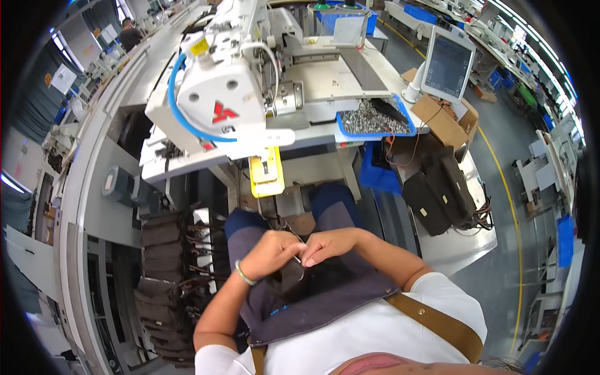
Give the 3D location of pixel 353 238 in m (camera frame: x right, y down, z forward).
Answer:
(0.112, 0.085, 0.363)

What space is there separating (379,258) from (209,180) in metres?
1.261

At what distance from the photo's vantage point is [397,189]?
88.3 cm

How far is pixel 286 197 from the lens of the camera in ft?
3.959

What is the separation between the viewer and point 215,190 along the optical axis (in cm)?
129.4

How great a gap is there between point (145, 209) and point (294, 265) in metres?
0.922

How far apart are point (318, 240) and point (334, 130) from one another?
39.7 centimetres

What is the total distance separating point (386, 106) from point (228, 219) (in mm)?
707

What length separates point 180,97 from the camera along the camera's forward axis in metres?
0.175

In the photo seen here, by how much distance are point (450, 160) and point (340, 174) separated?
0.737 m

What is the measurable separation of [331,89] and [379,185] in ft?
1.963

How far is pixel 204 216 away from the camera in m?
0.772

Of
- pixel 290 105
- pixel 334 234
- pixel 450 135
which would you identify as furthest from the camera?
pixel 450 135

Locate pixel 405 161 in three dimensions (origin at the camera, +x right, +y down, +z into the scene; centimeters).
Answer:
(43.5, -13.5, 68.1)

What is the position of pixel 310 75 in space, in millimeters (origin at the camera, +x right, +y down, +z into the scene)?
(43, -380, 524)

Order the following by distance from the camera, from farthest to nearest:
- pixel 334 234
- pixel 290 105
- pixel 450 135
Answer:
1. pixel 450 135
2. pixel 290 105
3. pixel 334 234

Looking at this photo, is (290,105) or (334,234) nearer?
(334,234)

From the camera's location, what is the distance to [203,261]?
27.65 inches

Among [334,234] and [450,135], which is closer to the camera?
[334,234]

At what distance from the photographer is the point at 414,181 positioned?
602 mm

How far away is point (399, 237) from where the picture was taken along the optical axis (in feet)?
3.952

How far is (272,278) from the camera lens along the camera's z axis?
0.371m
